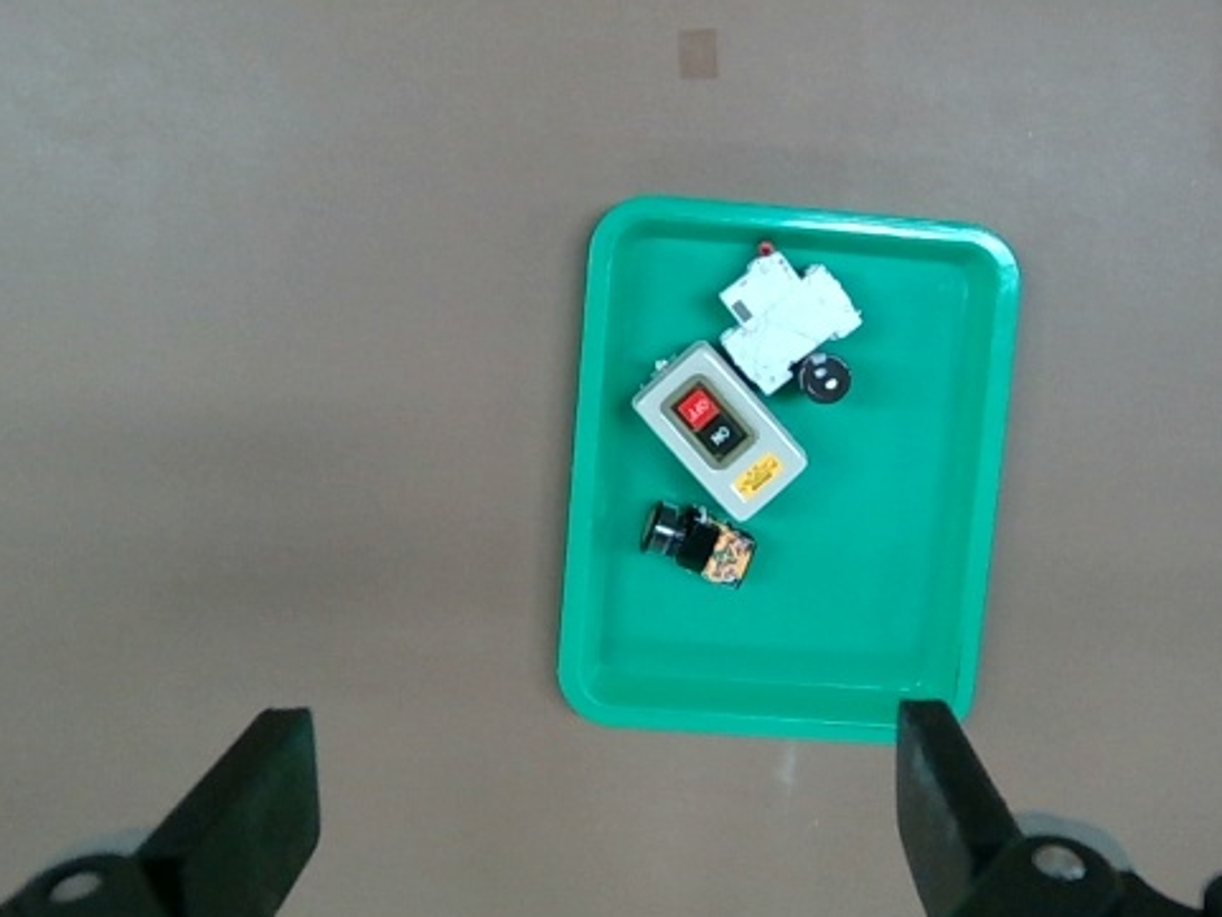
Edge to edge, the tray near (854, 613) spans 26 centimetres.
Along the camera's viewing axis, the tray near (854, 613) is 64 centimetres out.
